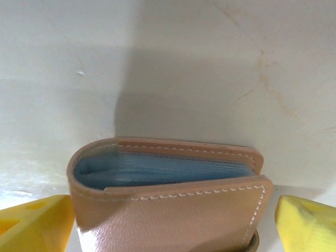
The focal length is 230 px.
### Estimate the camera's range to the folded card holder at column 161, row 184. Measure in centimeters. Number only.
8.1

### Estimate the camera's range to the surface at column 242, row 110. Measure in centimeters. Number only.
8.4

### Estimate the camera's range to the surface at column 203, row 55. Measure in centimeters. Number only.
7.4

